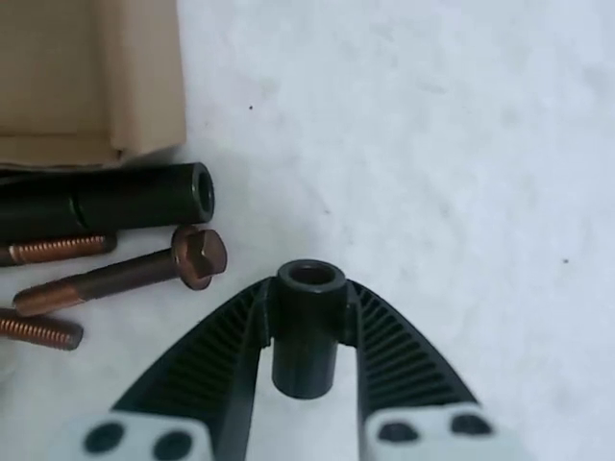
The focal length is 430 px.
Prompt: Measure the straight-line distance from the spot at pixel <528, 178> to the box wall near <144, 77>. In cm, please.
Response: 10.8 cm

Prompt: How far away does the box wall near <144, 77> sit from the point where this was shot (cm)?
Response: 10.2 cm

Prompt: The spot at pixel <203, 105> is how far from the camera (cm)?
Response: 12.7 cm

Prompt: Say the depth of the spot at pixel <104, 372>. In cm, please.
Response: 15.7 cm

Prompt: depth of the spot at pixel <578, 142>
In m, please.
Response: 0.125 m

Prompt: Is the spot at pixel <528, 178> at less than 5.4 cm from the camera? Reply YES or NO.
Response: NO

